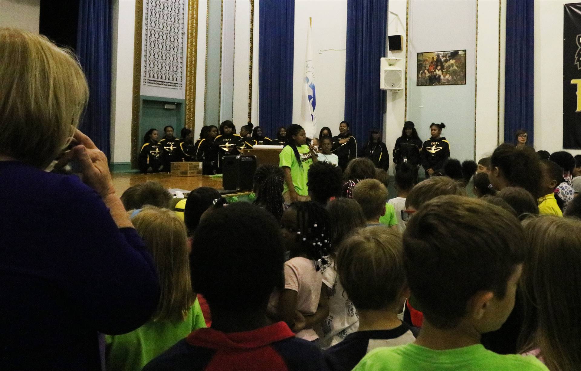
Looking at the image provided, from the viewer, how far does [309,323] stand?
217cm

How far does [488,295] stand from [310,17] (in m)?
11.6

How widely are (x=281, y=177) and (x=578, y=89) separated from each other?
8007mm

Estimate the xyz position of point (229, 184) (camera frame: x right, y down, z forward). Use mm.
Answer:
(-797, -18, 7367)

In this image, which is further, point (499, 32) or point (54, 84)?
point (499, 32)

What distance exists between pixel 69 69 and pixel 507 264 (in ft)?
3.10

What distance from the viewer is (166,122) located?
12.9 metres

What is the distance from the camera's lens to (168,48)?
1246cm

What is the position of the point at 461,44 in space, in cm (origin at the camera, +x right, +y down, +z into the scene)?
(340, -280, 1122)

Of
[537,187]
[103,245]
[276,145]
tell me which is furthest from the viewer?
[276,145]

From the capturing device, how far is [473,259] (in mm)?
1016

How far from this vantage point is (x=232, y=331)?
118 centimetres

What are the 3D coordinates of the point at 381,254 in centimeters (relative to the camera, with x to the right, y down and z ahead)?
(27, 20, 166)

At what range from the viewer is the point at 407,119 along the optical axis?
11.8m

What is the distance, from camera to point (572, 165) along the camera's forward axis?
6.27 m

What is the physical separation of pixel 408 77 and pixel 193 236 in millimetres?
11114

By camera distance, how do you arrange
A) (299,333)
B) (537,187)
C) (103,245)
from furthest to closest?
(537,187) → (299,333) → (103,245)

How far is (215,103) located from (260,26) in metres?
2.13

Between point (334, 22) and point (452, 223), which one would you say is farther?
point (334, 22)

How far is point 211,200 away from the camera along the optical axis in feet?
9.95

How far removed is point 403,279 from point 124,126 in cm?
1094

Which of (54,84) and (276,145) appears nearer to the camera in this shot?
(54,84)

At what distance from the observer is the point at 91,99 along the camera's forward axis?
1080 cm
